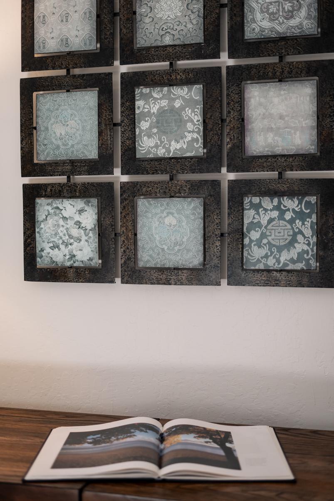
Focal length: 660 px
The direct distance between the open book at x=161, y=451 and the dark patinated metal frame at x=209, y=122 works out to 0.78 m.
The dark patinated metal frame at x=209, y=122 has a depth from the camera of 1.61 m.
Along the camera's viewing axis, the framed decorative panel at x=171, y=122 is 1.62 m out.
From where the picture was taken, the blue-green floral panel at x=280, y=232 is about 1.58 m away.
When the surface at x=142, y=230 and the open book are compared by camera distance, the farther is the surface at x=142, y=230.
